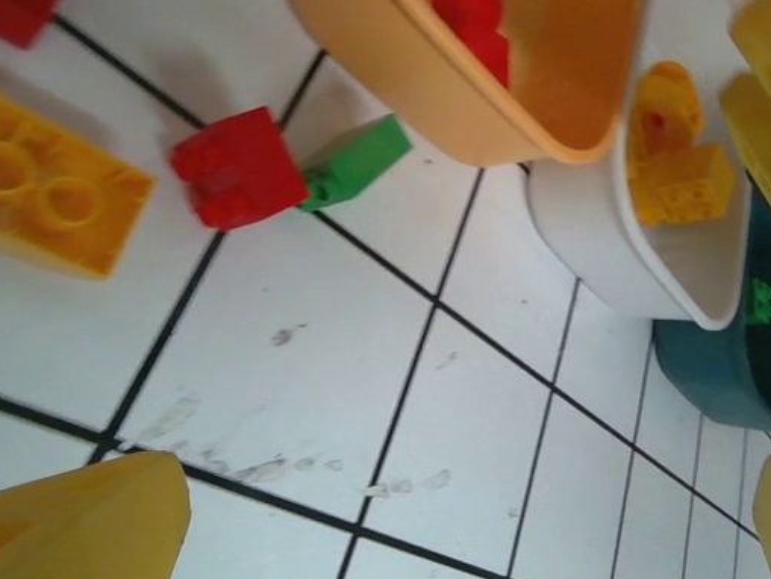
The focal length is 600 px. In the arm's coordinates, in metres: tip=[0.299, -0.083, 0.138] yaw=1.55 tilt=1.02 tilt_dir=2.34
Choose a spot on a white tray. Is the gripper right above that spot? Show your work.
White tray: pixel (617, 261)
Where the gripper would land: (146, 432)
Gap right in the picture: about 0.209 m
Gap up in the picture: about 0.077 m
Picture right, in the arm's axes = (cos(yaw), sin(yaw)) = (cos(1.55), sin(1.55)) = (0.021, 1.000)
Picture up, in the arm's axes = (-sin(yaw), cos(yaw)) = (-1.000, 0.021)
Move = gap right * picture right + gap up * picture up = 0.209 * (0.021, 1.000) + 0.077 * (-1.000, 0.021) = (-0.073, 0.211) m
Goal = tip + move = (0.299, -0.083) + (-0.073, 0.211) = (0.226, 0.128) m
Distance to move = sqrt((-0.073)^2 + 0.211^2) = 0.223 m
Lined up (within 0.02 m)? 0.223 >= 0.02, so no
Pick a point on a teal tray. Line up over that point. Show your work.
Teal tray: pixel (738, 367)
Where the gripper would land: (146, 432)
Gap right in the picture: about 0.325 m
Gap up in the picture: about 0.024 m
Picture right, in the arm's axes = (cos(yaw), sin(yaw)) = (cos(1.55), sin(1.55)) = (0.021, 1.000)
Picture up, in the arm's axes = (-sin(yaw), cos(yaw)) = (-1.000, 0.021)
Move = gap right * picture right + gap up * picture up = 0.325 * (0.021, 1.000) + 0.024 * (-1.000, 0.021) = (-0.017, 0.326) m
Goal = tip + move = (0.299, -0.083) + (-0.017, 0.326) = (0.282, 0.243) m
Distance to move = sqrt((-0.017)^2 + 0.326^2) = 0.326 m
Lined up to begin with (within 0.02 m)? 0.326 >= 0.02, so no
